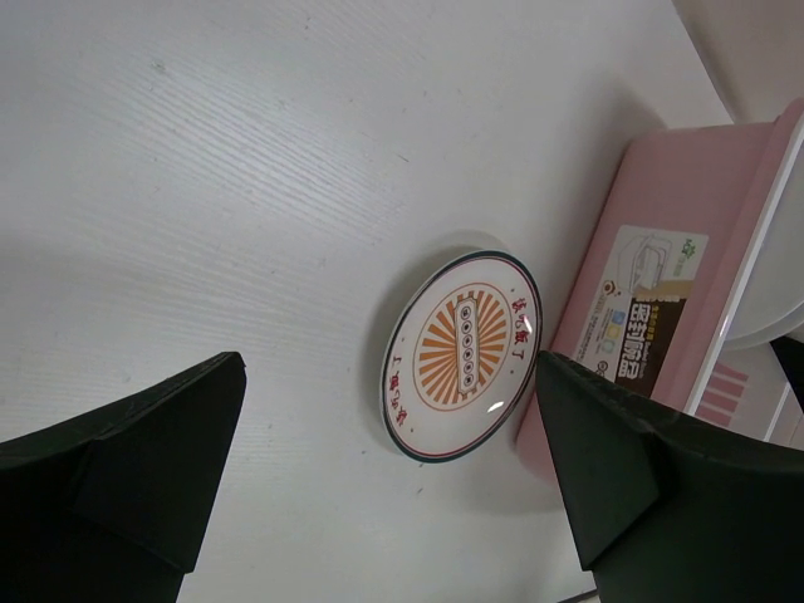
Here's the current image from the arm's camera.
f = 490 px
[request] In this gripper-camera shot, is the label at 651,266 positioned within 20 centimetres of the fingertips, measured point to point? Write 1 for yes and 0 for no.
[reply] 0
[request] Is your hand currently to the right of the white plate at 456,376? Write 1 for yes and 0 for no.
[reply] 0
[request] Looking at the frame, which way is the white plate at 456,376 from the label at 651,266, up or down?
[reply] Down.
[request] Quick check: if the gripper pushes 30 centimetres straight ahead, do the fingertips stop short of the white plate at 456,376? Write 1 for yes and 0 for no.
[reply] 0
